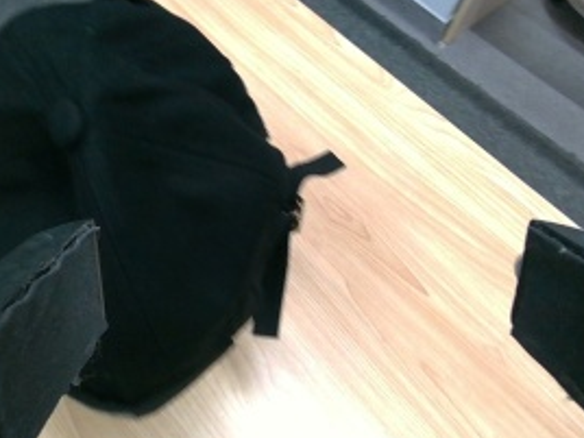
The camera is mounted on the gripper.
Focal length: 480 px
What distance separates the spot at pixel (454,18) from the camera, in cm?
It's roughly 147.2 centimeters from the lens.

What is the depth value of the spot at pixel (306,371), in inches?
15.4 inches, roughly.

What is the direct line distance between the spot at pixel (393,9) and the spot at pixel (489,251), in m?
Looks like 1.334 meters.

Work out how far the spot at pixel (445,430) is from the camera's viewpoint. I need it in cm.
The spot at pixel (445,430) sits about 39.0 centimeters away.

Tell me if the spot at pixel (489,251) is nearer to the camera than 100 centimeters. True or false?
true

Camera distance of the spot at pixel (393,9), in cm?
158.4 centimeters from the camera.

